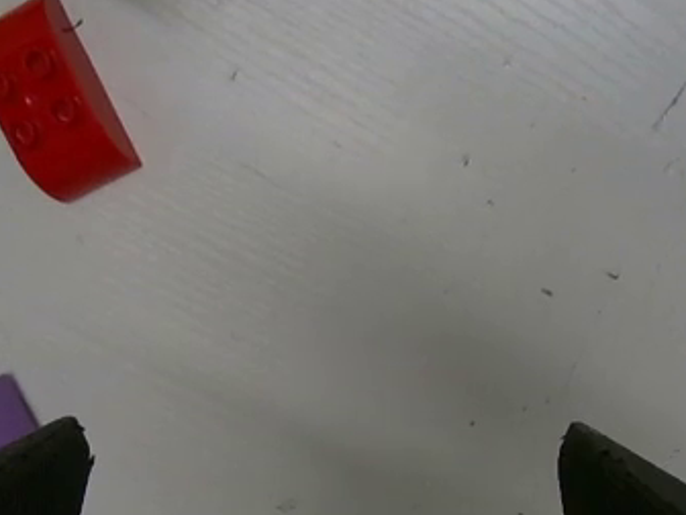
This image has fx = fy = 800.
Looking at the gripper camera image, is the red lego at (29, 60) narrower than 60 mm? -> yes
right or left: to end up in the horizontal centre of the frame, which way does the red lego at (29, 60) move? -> right
